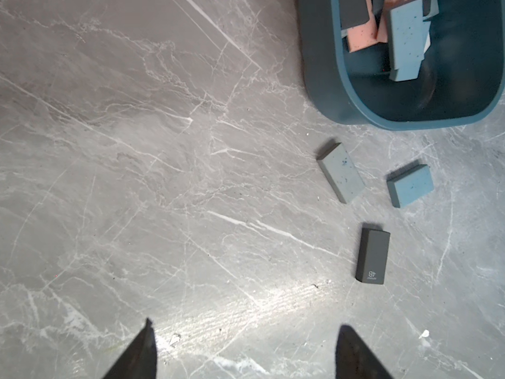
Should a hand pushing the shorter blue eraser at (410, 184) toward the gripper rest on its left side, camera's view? no
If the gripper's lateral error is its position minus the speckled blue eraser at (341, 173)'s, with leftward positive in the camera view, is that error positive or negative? positive
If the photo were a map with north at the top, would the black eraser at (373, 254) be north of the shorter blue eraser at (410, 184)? no
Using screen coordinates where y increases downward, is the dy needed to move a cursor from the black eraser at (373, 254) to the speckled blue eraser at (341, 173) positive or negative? negative
